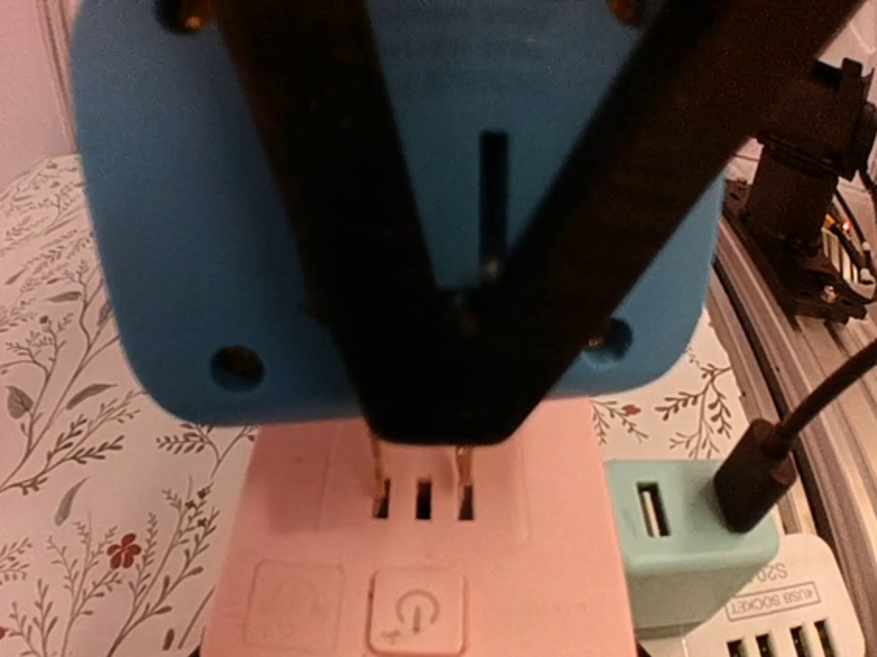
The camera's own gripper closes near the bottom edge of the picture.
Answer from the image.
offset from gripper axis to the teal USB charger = Right: 5 centimetres, up: 2 centimetres.
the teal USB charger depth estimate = 8 centimetres.
